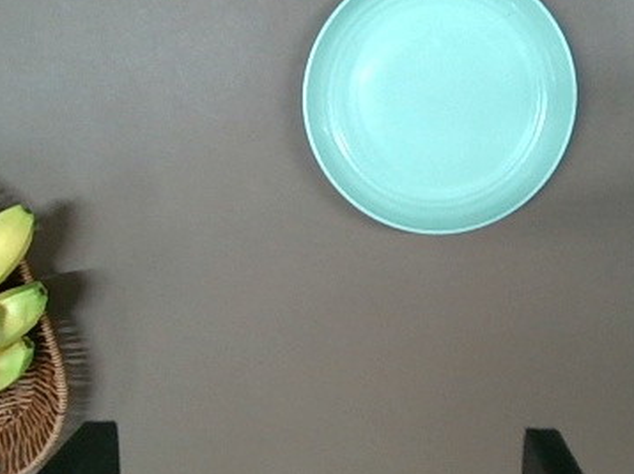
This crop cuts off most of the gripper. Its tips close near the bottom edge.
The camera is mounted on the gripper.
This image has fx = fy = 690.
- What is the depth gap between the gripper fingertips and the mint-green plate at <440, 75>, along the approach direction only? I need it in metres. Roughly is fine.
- 0.36m.
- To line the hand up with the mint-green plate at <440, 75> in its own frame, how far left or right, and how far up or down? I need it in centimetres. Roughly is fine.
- Right: 7cm; up: 13cm.
